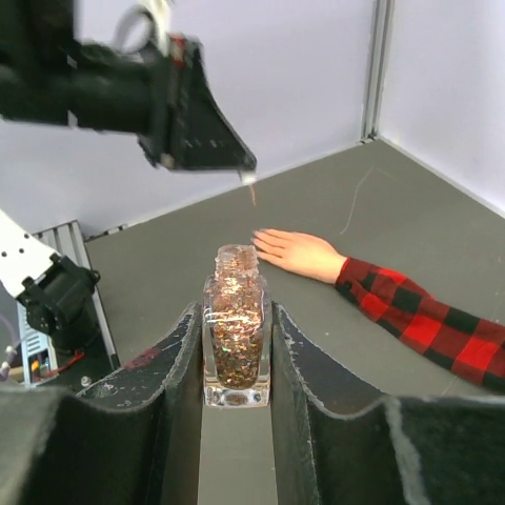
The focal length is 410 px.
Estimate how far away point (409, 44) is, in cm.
84.3
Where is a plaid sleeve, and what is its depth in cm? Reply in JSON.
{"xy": [483, 351], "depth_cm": 51.8}
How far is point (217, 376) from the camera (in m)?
0.120
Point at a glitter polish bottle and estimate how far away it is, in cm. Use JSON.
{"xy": [237, 302], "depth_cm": 11.8}
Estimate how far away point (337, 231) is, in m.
0.754
